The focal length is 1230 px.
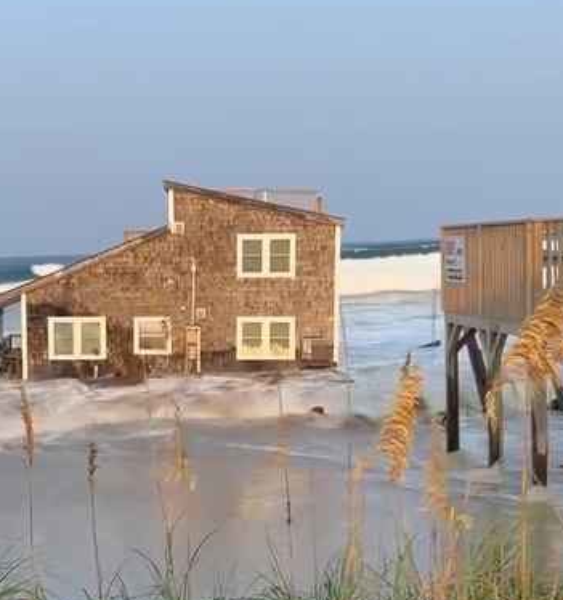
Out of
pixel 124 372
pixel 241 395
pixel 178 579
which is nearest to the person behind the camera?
pixel 178 579

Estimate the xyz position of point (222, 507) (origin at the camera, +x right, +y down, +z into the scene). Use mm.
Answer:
(-537, 1890, 11053)

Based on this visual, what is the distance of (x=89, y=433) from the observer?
60.0ft

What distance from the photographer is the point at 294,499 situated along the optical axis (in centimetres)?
1146

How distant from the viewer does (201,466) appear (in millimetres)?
14085

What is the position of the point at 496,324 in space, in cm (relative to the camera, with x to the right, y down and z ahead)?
(222, 27, 1294)

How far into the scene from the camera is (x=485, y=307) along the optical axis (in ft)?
44.2

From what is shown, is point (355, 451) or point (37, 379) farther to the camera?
point (37, 379)

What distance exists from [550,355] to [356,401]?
19.2 metres

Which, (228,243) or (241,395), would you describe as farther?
(228,243)

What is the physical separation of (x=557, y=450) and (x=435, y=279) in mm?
57995

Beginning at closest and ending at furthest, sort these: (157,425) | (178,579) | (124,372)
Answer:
(178,579)
(157,425)
(124,372)

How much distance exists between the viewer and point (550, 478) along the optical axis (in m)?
12.5

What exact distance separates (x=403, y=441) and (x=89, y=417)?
17.7 meters

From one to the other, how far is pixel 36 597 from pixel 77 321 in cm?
2491

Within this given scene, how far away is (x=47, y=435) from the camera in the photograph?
18460 millimetres

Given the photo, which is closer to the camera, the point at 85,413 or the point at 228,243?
the point at 85,413

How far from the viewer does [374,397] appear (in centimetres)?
2380

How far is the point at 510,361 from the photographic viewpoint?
402 centimetres

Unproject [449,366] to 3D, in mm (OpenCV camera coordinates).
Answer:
(2025, 810, 14969)

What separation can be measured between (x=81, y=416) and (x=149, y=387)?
16.3 feet

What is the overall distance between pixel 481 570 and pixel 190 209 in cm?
2444

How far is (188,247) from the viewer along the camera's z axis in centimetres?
2921
